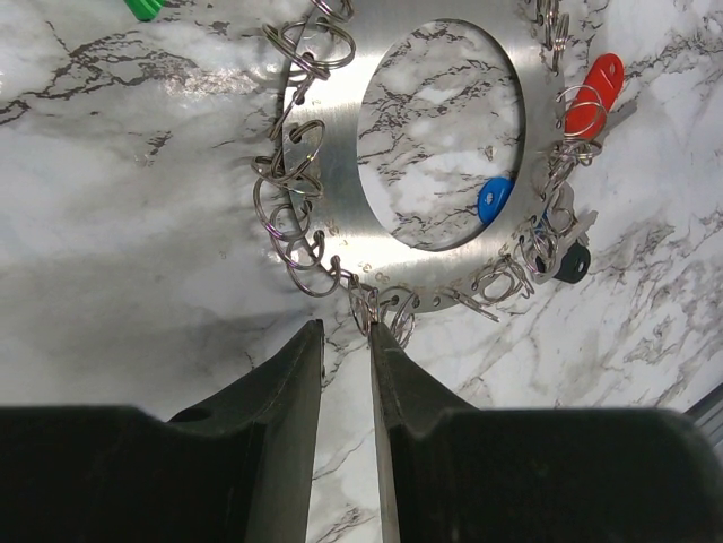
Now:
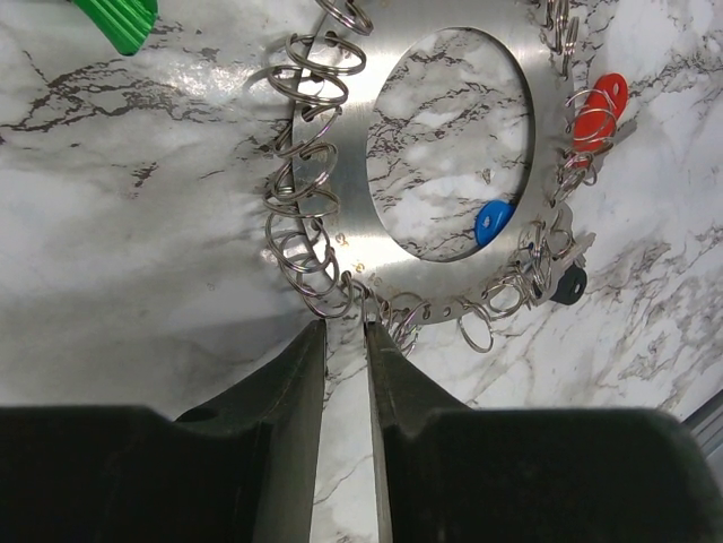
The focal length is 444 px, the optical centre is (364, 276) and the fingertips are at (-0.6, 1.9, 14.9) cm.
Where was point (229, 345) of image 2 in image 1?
[240, 314]
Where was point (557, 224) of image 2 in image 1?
[558, 203]
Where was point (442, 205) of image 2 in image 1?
[445, 180]
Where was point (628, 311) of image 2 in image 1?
[633, 293]
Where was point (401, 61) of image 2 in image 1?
[402, 39]
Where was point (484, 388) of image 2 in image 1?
[489, 365]
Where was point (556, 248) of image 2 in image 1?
[558, 226]
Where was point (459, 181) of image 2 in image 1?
[461, 157]
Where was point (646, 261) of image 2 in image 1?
[650, 243]
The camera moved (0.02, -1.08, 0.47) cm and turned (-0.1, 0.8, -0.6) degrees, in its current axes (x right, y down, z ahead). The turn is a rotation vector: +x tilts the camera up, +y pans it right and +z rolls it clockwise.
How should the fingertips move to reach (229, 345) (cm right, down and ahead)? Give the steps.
Match in image 1: (240, 314)
Lens distortion: small
Without the rotation = (240, 314) rotated by (0.1, -0.8, 0.6) degrees = (233, 312)
Shift in y = 312 - 345 = -33 px
Pixels from centre = 312 - 276 = 36 px
Depth = (focal length * move down - pixels from centre * move ahead) / shift = (444 * (-1.08) - 36 * 0.47) / (-33) = (-479.52 - 16.92) / (-33) = -496.44 / (-33) = 15.0 cm
Right of the camera = (x - centre x) * depth / focal length = (229 - 364) * 15.0 / 444 = -4.6 cm
Down from the camera = (y - centre y) * depth / focal length = (345 - 276) * 15.0 / 444 = 2.3 cm
Offset = (right, down, depth) - fingertips = (-4.6, 2.3, 15.0) - (-0.6, 1.9, 14.9) = (-4.0, 0.4, 0.1) cm
Between the fingers? maybe
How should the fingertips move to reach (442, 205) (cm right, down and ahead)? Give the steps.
Match in image 1: (445, 180)
Lens distortion: small
Without the rotation = (445, 180) rotated by (0.1, -0.8, 0.6) degrees = (440, 180)
Shift in y = 180 - 205 = -25 px
Pixels from centre = 180 - 276 = -96 px
Depth = (focal length * move down - pixels from centre * move ahead) / shift = (444 * (-1.08) - (-96) * 0.47) / (-25) = (-479.52 - (-45.12)) / (-25) = -434.4 / (-25) = 17.4 cm
Right of the camera = (x - centre x) * depth / focal length = (442 - 364) * 17.4 / 444 = 3.1 cm
Down from the camera = (y - centre y) * depth / focal length = (205 - 276) * 17.4 / 444 = -2.8 cm
Offset = (right, down, depth) - fingertips = (3.1, -2.8, 17.4) - (-0.6, 1.9, 14.9) = (3.7, -4.7, 2.5) cm
Between the fingers? no
